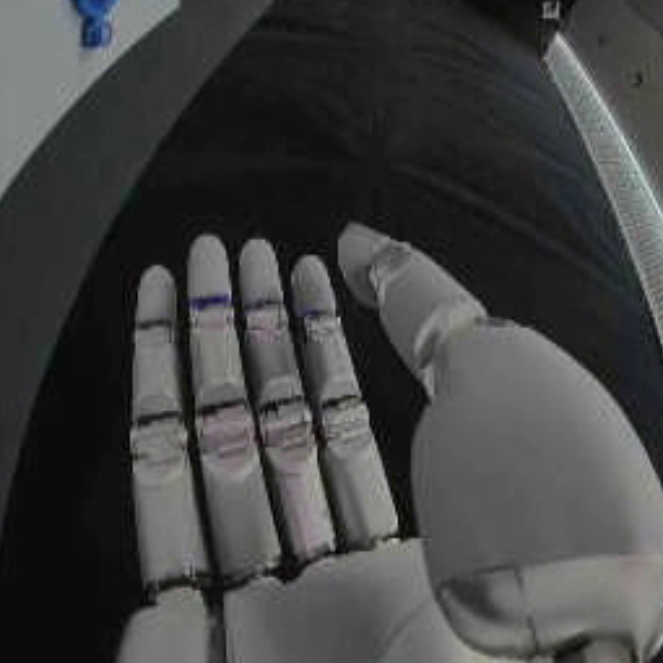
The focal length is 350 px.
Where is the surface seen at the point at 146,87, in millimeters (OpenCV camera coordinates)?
(-209, -209, 325)

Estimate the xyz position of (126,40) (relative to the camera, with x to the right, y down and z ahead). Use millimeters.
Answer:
(-195, -206, 252)

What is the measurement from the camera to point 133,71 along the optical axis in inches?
11.39

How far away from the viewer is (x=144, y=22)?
26.6cm

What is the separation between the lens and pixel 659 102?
135.4 cm

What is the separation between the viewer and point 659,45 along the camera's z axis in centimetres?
134.0

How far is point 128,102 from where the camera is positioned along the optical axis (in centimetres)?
30.1

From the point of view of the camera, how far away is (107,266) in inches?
12.73

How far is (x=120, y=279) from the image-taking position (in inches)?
12.72

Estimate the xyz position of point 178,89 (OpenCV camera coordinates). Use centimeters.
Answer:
(-21.1, -25.0, 40.4)

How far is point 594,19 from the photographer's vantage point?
2006mm

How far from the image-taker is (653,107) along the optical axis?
4.580 ft
